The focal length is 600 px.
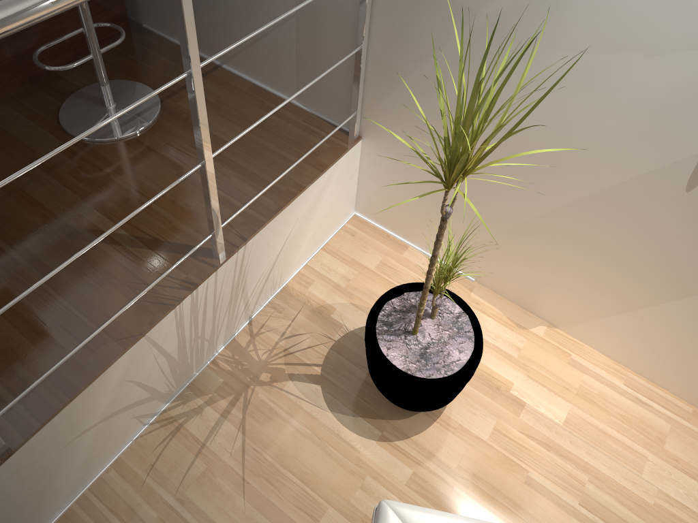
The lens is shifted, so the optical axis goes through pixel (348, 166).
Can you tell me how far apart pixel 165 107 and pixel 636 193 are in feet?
5.81

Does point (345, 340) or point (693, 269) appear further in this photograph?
point (345, 340)

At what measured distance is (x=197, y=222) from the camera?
2017 mm

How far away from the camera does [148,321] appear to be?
5.70ft

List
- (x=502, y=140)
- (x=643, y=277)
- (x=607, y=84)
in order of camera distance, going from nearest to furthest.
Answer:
(x=502, y=140) < (x=607, y=84) < (x=643, y=277)

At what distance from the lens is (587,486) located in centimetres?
191

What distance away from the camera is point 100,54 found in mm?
2221

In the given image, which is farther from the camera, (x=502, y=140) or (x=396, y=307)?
(x=396, y=307)

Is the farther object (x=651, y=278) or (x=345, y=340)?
(x=345, y=340)

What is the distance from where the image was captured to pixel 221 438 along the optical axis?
195 cm

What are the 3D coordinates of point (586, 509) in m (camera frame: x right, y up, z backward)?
(0.74, -1.07, -1.86)

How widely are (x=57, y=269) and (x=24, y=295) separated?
0.28 ft

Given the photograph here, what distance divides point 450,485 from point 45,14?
5.76ft

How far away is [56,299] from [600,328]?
1850 mm

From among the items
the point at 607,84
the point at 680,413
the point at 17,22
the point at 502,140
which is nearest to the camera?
the point at 17,22

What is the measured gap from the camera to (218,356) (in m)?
2.16

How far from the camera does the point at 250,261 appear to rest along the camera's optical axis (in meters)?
2.06

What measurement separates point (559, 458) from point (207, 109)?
71.6 inches

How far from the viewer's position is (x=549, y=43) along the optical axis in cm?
169

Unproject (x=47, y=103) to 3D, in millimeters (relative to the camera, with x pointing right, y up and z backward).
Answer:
(-1220, 252, -2415)

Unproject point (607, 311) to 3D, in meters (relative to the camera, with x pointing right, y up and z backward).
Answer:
(0.92, -0.52, -2.13)

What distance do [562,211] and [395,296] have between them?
24.7 inches

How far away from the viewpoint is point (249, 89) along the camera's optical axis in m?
2.56
